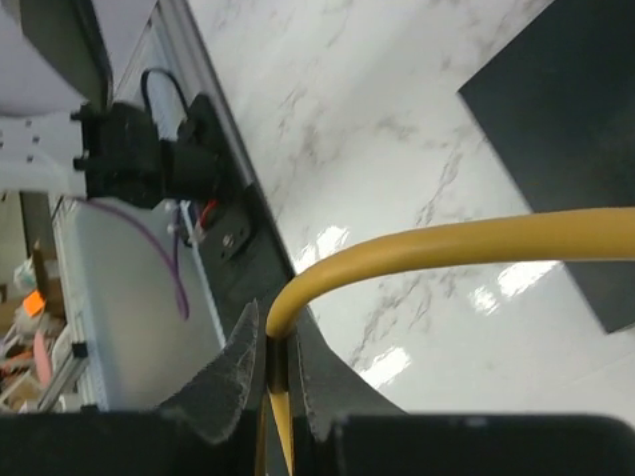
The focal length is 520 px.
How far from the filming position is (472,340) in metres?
0.33

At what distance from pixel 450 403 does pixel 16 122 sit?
0.40 metres

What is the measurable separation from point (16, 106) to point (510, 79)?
72.7 centimetres

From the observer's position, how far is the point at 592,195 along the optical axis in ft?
0.85

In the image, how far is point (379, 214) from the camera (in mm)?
393

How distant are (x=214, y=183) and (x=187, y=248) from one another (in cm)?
11.1

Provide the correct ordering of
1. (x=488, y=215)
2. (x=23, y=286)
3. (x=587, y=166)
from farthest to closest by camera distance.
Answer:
1. (x=23, y=286)
2. (x=488, y=215)
3. (x=587, y=166)

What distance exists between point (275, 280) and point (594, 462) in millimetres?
446

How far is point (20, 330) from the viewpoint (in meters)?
3.23

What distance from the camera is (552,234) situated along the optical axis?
6.4 centimetres

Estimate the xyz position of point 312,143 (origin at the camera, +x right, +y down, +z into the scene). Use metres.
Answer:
(-0.005, -0.082, 0.453)

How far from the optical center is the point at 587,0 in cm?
26.6

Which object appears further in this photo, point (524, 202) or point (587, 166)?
point (524, 202)

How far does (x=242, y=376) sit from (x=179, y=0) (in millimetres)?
674

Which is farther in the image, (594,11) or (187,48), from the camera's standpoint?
(187,48)

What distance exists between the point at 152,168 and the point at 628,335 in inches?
14.84

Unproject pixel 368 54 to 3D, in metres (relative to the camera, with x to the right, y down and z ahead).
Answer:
(0.039, -0.143, 0.409)

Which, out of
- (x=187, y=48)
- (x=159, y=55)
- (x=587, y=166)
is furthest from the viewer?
(x=159, y=55)

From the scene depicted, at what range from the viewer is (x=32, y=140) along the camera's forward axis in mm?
420

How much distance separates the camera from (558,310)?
0.29 meters

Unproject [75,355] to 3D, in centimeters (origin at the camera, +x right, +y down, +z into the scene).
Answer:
(-39.6, 19.2, 82.5)

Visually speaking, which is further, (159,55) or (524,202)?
(159,55)

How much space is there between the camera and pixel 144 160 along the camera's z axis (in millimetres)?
456
